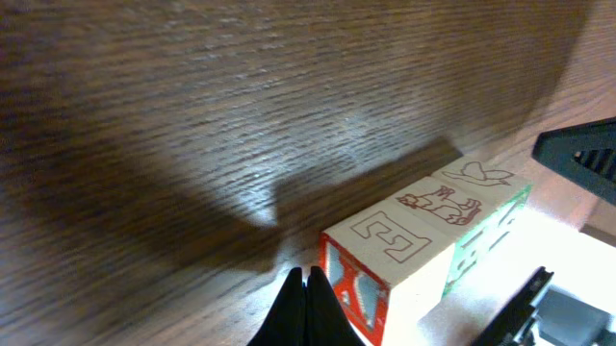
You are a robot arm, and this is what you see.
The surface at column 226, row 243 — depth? Approx. 0.081 metres
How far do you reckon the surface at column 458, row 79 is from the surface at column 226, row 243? Approx. 0.102 metres
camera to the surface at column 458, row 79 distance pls Approx. 0.118 metres
